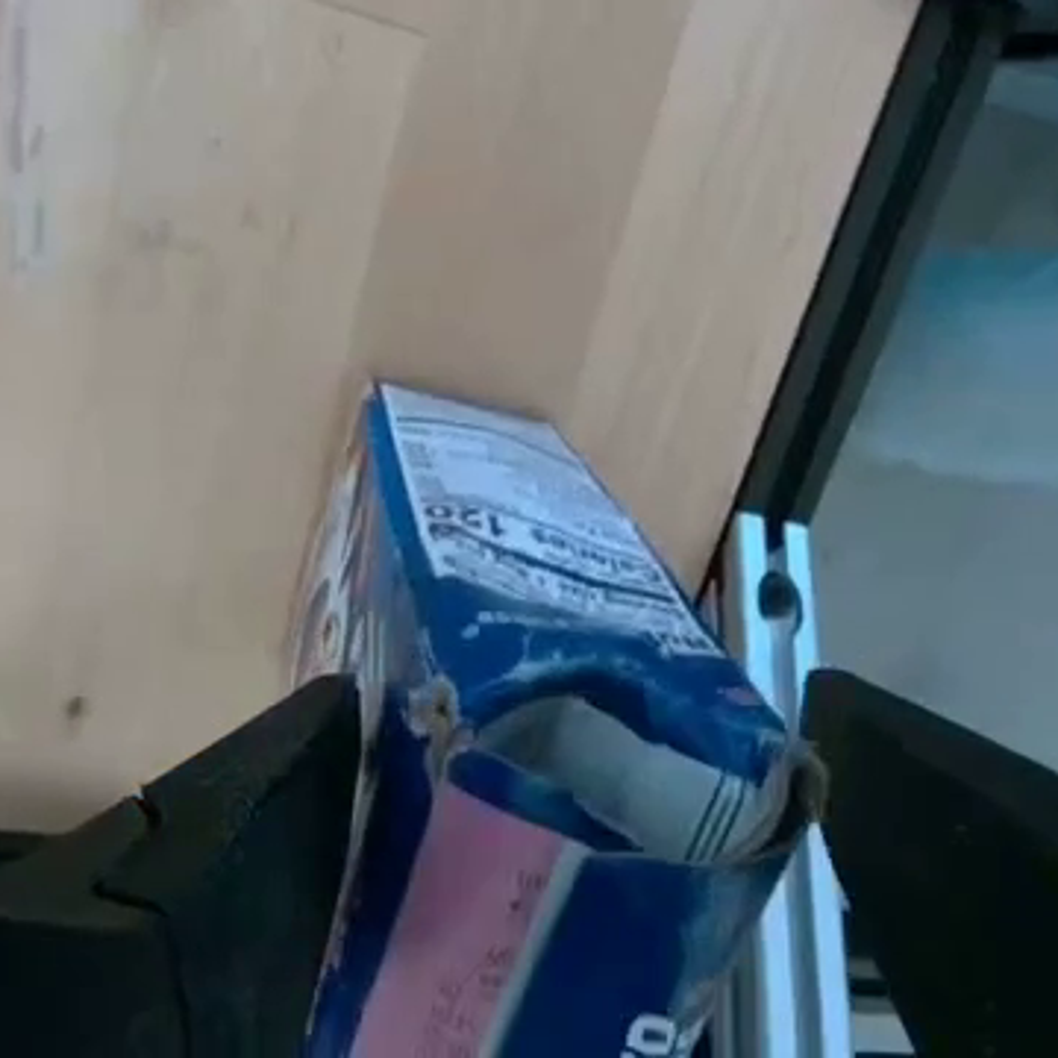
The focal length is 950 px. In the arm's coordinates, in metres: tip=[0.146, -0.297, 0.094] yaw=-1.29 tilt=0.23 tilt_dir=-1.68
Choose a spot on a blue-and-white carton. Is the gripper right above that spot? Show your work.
Blue-and-white carton: at (580, 803)
Going straight down, the gripper lands at: (575, 705)
Error right in the image: about -0.008 m
Error up in the image: about 0.009 m, after correcting for the viewing angle (in raw pixels, the point is below the landing spot)
Image right, in the arm's axes = (cos(yaw), sin(yaw)) = (cos(-1.29), sin(-1.29)) = (0.277, -0.961)
Image up, in the arm's axes = (-sin(yaw), cos(yaw)) = (0.961, 0.277)
Move = error right * image right + error up * image up = -0.008 * (0.277, -0.961) + 0.009 * (0.961, 0.277) = (0.006, 0.010) m
New position = tip + move = (0.146, -0.297) + (0.006, 0.010) = (0.152, -0.287) m
Distance to move = sqrt(0.006^2 + 0.010^2) = 0.012 m
Lined up (within 0.02 m)? 0.012 < 0.02, so yes
